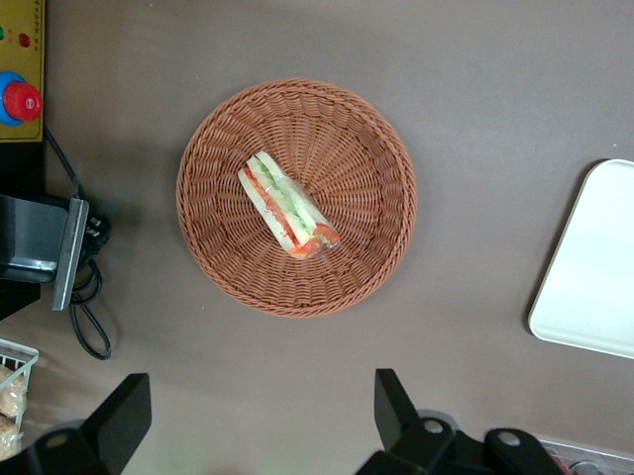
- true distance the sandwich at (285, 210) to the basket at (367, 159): 14.0cm.
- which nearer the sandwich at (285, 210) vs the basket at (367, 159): The sandwich.
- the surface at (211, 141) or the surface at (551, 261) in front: The surface at (211, 141).
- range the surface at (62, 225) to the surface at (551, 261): 64.5cm.
